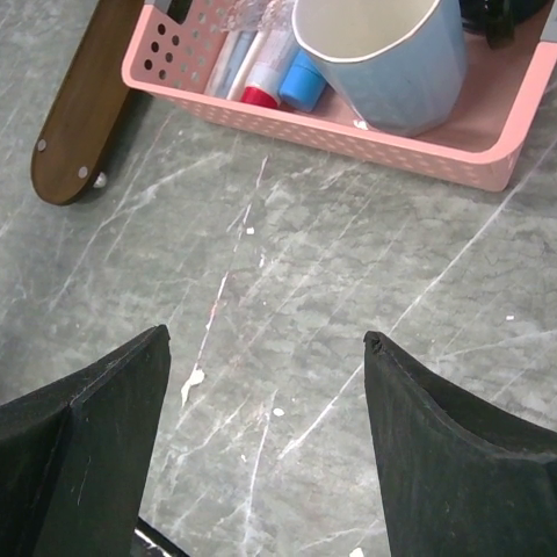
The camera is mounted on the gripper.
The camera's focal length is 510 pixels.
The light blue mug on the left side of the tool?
no

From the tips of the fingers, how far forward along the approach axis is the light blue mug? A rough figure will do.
6 in

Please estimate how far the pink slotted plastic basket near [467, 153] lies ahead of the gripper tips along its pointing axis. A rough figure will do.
5 in

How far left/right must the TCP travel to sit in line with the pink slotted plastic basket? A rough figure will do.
right 4 in

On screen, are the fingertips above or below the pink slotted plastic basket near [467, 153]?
below

